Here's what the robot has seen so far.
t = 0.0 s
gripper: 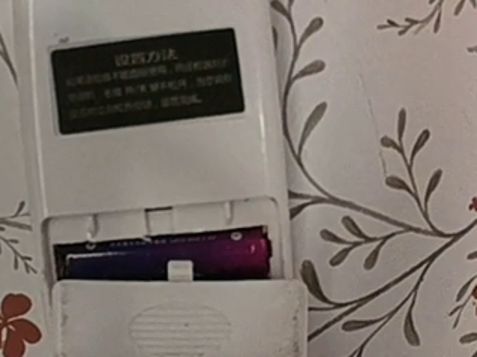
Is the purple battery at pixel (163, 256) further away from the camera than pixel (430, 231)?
no

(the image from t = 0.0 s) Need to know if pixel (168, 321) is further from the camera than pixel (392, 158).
no

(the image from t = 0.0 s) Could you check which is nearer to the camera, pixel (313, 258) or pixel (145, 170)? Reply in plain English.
Pixel (145, 170), it seems.

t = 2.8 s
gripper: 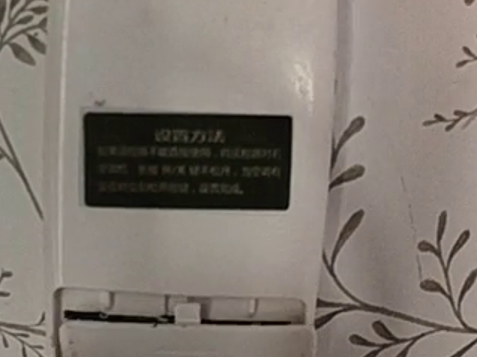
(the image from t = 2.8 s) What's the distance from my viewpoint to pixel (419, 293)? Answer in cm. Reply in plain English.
11.8 cm.

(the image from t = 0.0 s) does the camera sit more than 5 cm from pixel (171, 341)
yes

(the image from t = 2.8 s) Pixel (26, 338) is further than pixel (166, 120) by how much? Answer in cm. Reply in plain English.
Pixel (26, 338) is 2.4 cm farther back.

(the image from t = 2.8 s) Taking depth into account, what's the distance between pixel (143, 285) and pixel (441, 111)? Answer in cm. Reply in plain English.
I get 7.5 cm.

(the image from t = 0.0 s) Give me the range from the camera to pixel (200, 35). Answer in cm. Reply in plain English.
Depth: 9.8 cm.

